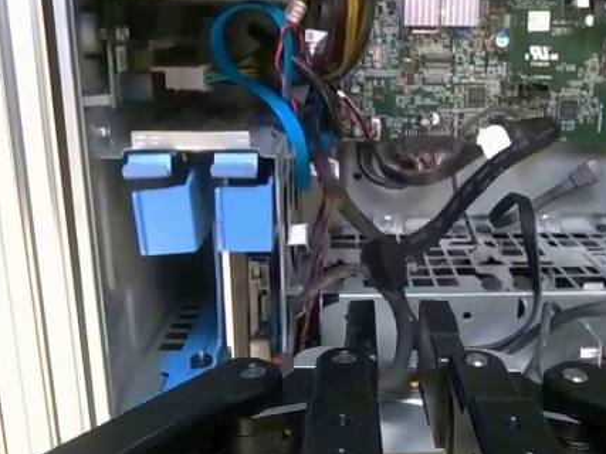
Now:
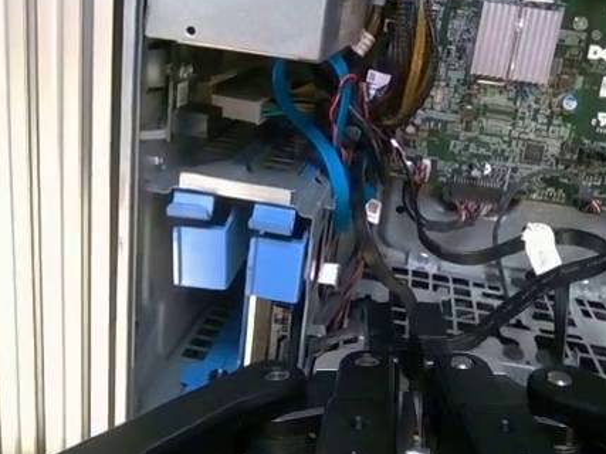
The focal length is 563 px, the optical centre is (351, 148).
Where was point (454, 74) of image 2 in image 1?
[389, 29]
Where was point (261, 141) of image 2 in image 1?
[209, 114]
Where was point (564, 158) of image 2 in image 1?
[505, 96]
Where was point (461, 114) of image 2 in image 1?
[402, 68]
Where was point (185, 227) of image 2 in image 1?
[144, 191]
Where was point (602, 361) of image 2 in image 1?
[575, 277]
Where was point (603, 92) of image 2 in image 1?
[531, 27]
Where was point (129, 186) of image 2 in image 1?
[79, 150]
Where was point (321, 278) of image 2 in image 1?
[291, 239]
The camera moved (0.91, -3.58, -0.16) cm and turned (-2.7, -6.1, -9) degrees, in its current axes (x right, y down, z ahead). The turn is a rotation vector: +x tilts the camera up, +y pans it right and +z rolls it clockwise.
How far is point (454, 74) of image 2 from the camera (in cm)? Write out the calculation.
In image 1: (389, 29)
Lens distortion: small
Without the rotation = (389, 29) rotated by (2.7, 6.1, 9) degrees = (471, 11)
Shift in y = 11 − 74 = -63 px
Pixels from centre = 11 − 148 = -137 px
Depth = (focal length × move down − pixels from centre × move ahead) ÷ shift = (563 × (-3.58) − (-137) × (-0.16)) ÷ (-63) = (-2015.54 − 21.92) ÷ (-63) = -2037.46 ÷ (-63) = 32.3 cm
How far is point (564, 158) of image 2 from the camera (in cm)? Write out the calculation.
In image 1: (505, 96)
Lens distortion: small
Without the rotation = (505, 96) rotated by (2.7, 6.1, 9) degrees = (581, 97)
Shift in y = 97 − 158 = -61 px
Pixels from centre = 97 − 148 = -51 px
Depth = (focal length × move down − pixels from centre × move ahead) ÷ shift = (563 × (-3.58) − (-51) × (-0.16)) ÷ (-61) = (-2015.54 − 8.16) ÷ (-61) = -2023.7 ÷ (-61) = 33.2 cm
